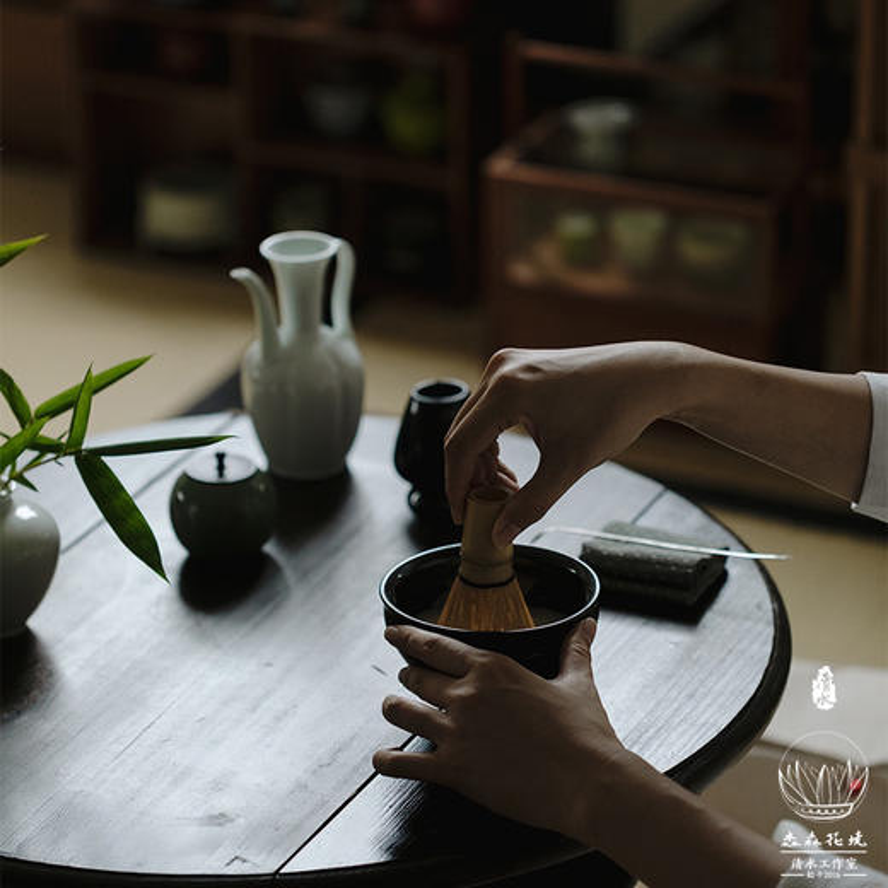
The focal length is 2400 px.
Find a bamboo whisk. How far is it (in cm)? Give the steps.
Location: (485, 572)
Endpoints: (482, 487), (487, 630)
Size in pixels = √((487 - 482)² + (630 - 487)²) = 143 px
Real size ≈ 8.4 cm
Depth = focal length · real size / size in pixels = 2400 · 8.4 / 143 = 141.0 cm
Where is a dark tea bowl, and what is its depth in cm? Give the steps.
Location: (540, 588)
Endpoints: (379, 590), (596, 610)
Size in pixels = √((596 - 379)² + (610 - 590)²) = 218 px
Real size ≈ 13.3 cm
Depth = focal length · real size / size in pixels = 2400 · 13.3 / 218 = 146.4 cm
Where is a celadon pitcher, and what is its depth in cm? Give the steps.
Location: (303, 357)
Endpoints: (299, 231), (306, 479)
Size in pixels = √((306 - 299)² + (479 - 231)²) = 248 px
Real size ≈ 18.4 cm
Depth = focal length · real size / size in pixels = 2400 · 18.4 / 248 = 178.1 cm
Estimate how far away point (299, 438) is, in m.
1.770
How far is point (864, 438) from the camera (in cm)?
152.7
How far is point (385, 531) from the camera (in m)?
1.706
